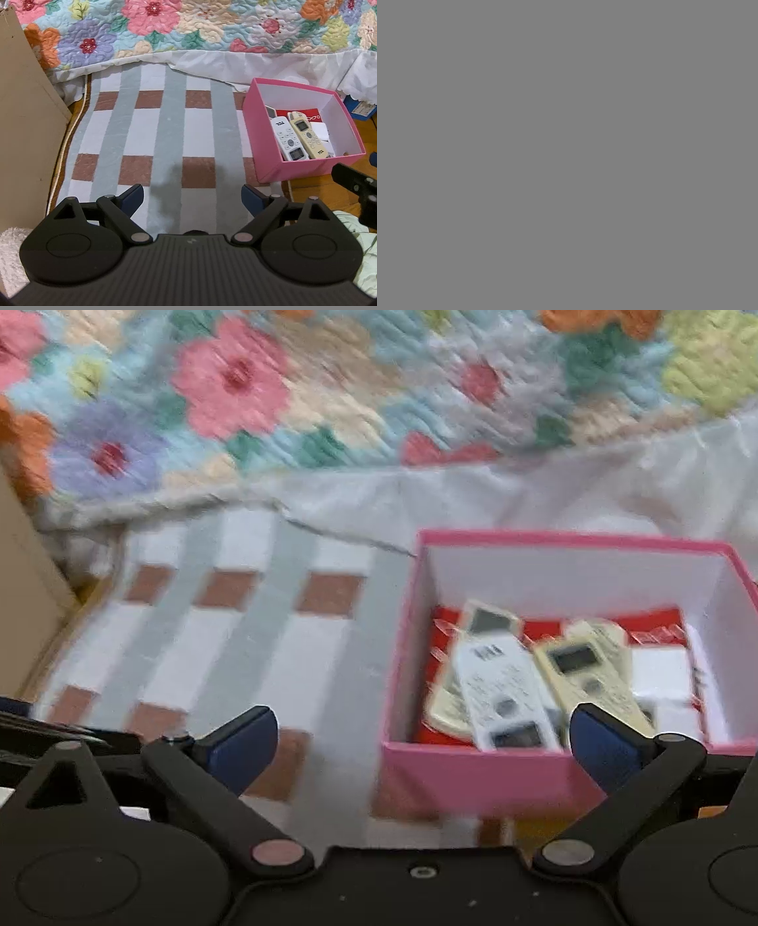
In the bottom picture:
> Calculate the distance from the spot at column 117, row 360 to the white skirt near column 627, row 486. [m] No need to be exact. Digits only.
0.59
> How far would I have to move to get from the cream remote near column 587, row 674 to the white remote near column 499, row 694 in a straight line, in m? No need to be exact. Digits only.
0.07
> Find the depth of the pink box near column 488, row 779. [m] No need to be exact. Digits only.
0.29
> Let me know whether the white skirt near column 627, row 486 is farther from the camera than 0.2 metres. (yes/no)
yes
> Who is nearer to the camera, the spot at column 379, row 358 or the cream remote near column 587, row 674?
cream remote near column 587, row 674
